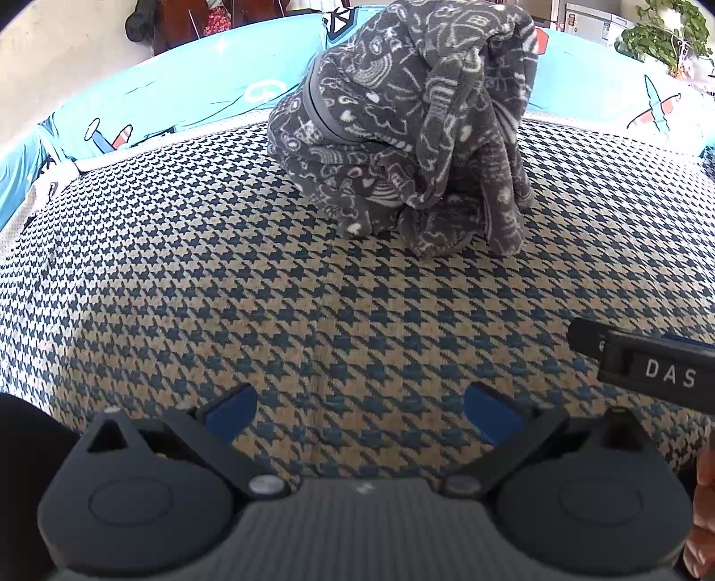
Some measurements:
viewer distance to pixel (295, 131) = 264 mm
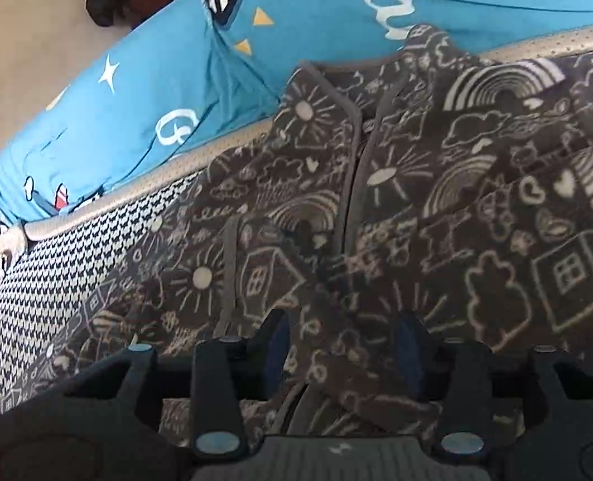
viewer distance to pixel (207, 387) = 77 mm
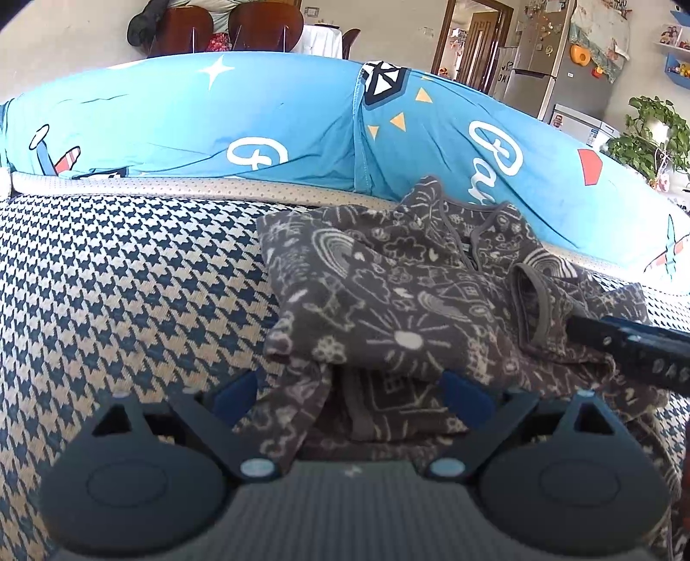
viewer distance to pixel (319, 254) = 205 mm
